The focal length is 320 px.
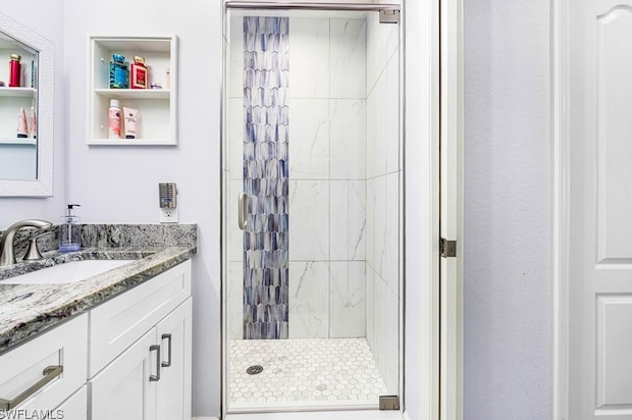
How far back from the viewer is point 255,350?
2179mm

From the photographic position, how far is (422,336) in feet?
3.98

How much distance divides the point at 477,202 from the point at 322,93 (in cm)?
155

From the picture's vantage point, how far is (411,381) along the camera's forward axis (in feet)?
4.64

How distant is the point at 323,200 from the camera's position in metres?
2.40

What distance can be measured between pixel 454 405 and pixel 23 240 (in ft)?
5.58

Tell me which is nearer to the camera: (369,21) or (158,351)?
(158,351)

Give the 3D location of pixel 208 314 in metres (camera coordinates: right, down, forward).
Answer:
(-0.51, 0.49, 1.52)

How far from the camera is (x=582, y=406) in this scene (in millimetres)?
1336

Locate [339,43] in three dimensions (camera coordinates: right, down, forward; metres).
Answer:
(0.18, -1.24, 2.36)

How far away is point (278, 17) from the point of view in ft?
7.64

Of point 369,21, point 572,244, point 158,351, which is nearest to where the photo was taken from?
point 158,351

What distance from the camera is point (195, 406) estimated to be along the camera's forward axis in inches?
58.8

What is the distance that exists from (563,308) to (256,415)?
139cm

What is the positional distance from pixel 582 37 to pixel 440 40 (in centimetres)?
64

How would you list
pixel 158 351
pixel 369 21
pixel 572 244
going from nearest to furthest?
pixel 158 351 < pixel 572 244 < pixel 369 21

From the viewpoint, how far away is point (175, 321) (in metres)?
1.25

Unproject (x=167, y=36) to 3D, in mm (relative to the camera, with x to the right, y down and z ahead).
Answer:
(-681, -798, 1471)

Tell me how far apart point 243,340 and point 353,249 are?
1.05 metres

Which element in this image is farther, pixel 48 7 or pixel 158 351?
pixel 48 7

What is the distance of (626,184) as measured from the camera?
132 centimetres

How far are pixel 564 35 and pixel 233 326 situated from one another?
8.05 feet

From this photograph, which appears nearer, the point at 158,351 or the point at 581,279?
the point at 158,351
